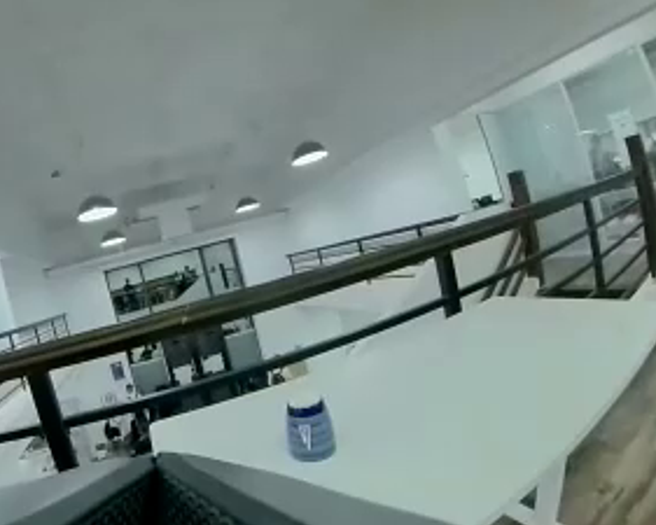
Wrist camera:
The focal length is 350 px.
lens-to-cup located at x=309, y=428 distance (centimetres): 54
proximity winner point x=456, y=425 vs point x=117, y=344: point x=456, y=425
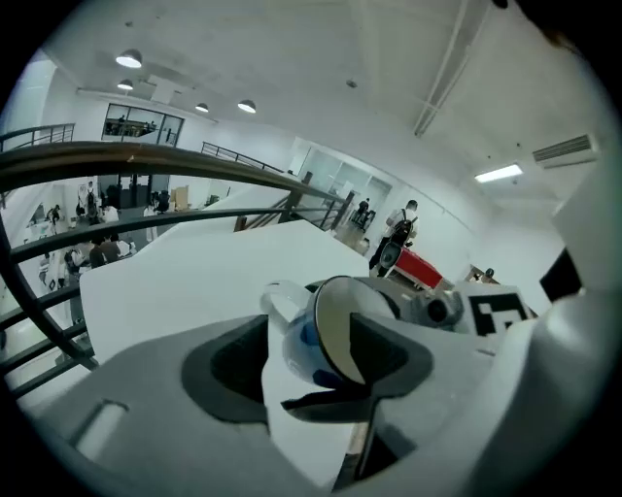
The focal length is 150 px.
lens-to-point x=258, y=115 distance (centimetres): 360
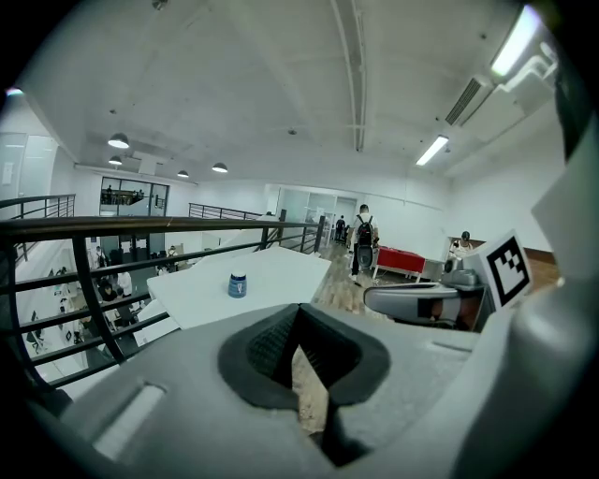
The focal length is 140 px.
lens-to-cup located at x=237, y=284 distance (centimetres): 52
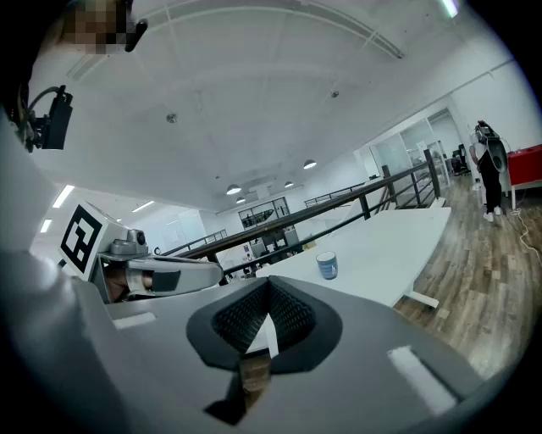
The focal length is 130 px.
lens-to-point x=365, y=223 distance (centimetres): 86
